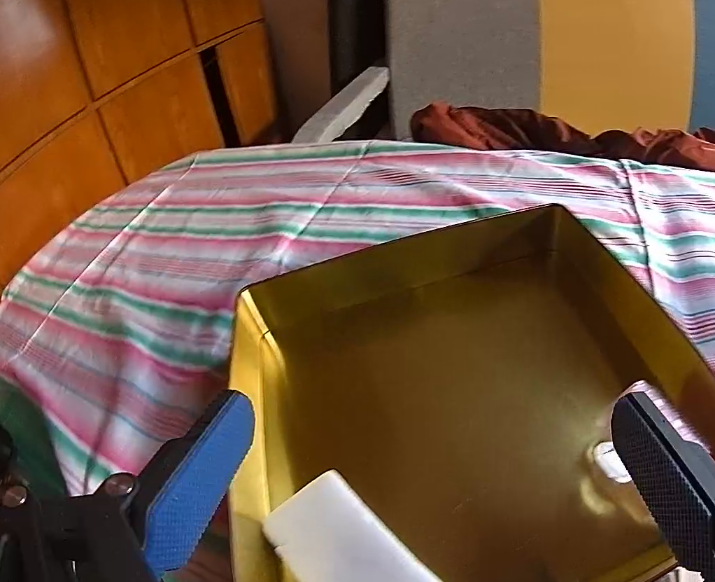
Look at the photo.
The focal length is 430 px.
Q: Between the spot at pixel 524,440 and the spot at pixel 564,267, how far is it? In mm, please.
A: 164 millimetres
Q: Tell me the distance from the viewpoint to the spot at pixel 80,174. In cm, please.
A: 74.5 centimetres
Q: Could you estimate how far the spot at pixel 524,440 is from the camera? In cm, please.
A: 24.4 centimetres
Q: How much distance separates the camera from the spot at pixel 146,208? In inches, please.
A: 24.8 inches
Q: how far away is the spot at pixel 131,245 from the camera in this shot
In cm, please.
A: 55.3 centimetres
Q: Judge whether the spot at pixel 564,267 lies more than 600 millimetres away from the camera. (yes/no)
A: No
